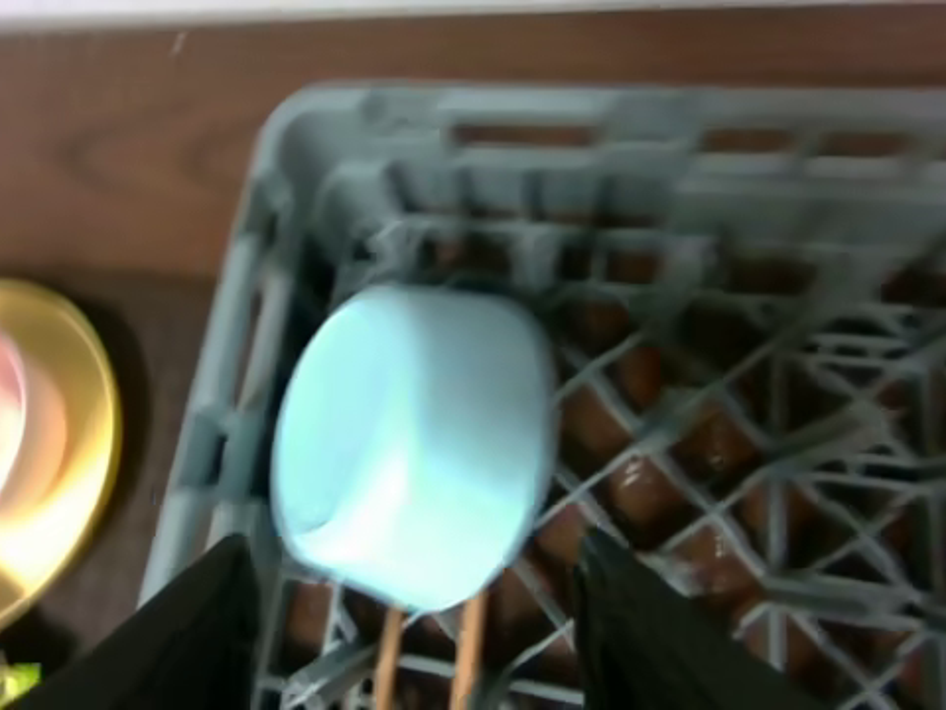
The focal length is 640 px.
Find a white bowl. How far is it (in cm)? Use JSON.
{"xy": [414, 450], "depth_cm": 18.4}
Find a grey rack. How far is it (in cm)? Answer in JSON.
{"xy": [874, 180], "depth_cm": 23.2}
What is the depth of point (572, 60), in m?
0.351
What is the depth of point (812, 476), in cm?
25.0
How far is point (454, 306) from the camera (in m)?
0.211
